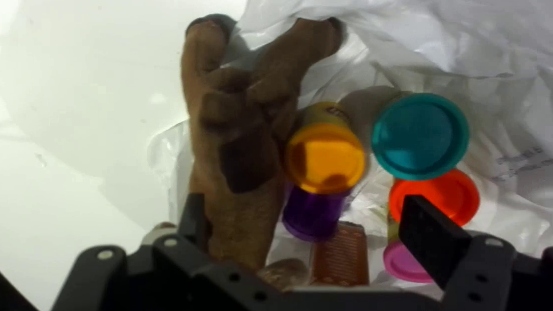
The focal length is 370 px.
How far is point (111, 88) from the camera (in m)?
0.311
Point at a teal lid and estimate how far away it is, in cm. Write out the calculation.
Pixel: (420, 128)
Edges: (401, 99), (439, 175)
Size in pixels = sqrt((439 - 401)^2 + (175 - 99)^2) = 85 px
Actual size: about 5.0 cm
Distance from the camera = focal length * actual size / size in pixels = 370 * 5.0 / 85 = 21.8 cm
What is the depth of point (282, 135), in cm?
22.2
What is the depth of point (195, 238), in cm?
12.5
